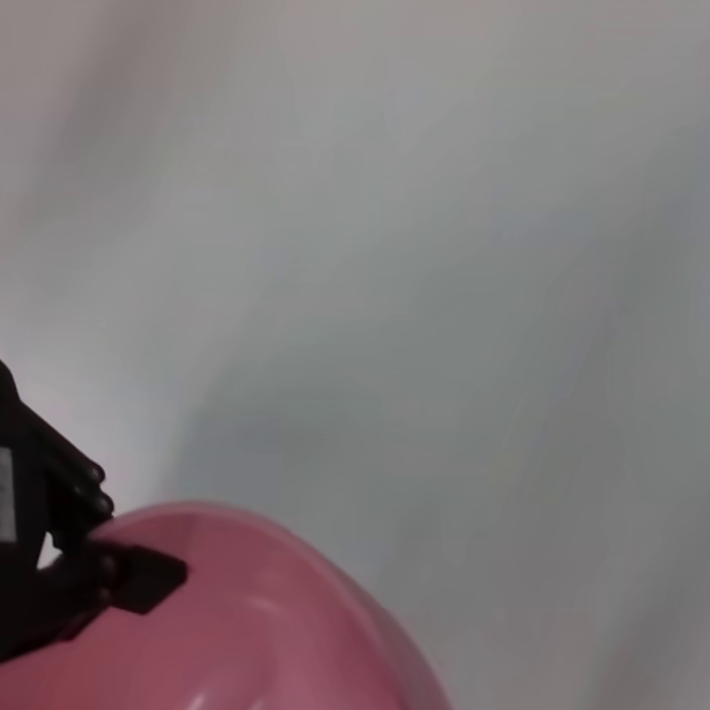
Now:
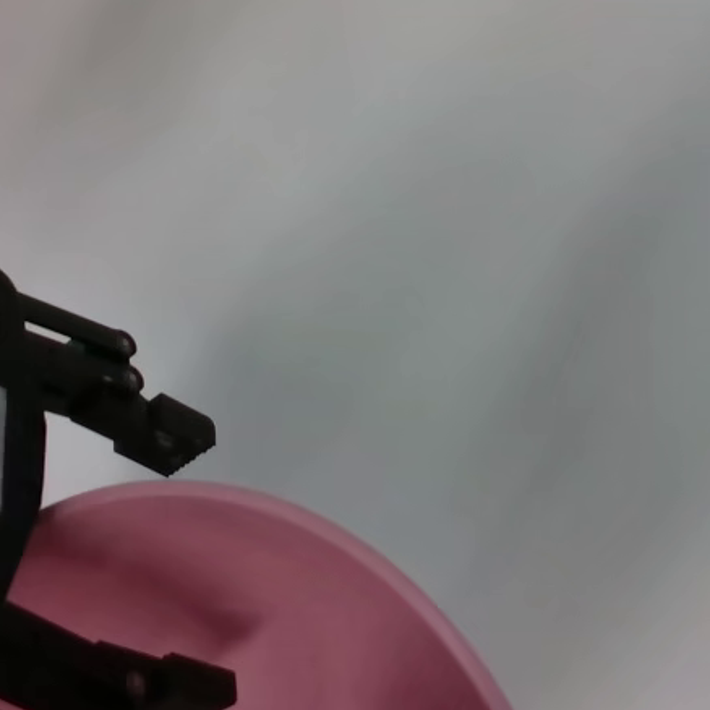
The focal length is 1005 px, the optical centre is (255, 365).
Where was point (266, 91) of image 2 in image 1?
[240, 167]
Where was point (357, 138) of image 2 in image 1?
[321, 202]
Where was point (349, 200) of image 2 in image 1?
[318, 256]
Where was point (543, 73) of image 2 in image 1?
[478, 134]
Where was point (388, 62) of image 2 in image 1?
[343, 134]
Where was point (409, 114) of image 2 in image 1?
[364, 178]
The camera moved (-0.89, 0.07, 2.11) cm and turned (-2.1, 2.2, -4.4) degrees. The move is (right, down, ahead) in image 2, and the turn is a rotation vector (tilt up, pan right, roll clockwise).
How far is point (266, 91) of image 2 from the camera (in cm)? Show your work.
Match in image 1: (240, 167)
Lens distortion: small
Corrected for the turn = (240, 167) rotated by (2.1, -2.2, 4.4) degrees = (218, 126)
Shift in x = 218 - 266 = -48 px
Pixels from centre = 218 - 255 = -37 px
Depth = (focal length * move right - pixels from centre * move ahead) / shift = (1005 * (-0.89) - (-37) * 2.11) / (-48) = (-894.45 - (-78.07)) / (-48) = -816.38 / (-48) = 17.0 cm
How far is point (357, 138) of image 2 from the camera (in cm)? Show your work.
Match in image 1: (321, 202)
Lens distortion: small
Corrected for the turn = (321, 202) rotated by (2.1, -2.2, 4.4) degrees = (296, 168)
Shift in x = 296 - 357 = -61 px
Pixels from centre = 296 - 255 = 41 px
Depth = (focal length * move right - pixels from centre * move ahead) / shift = (1005 * (-0.89) - 41 * 2.11) / (-61) = (-894.45 - 86.51) / (-61) = -980.96 / (-61) = 16.1 cm
